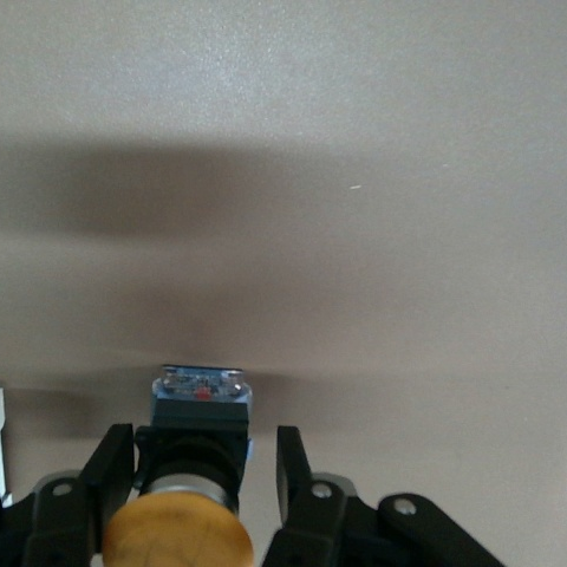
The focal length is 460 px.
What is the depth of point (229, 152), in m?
0.16
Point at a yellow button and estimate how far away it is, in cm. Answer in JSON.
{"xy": [178, 538], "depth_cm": 10.7}
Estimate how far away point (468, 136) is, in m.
0.16
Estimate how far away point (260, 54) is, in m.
0.15
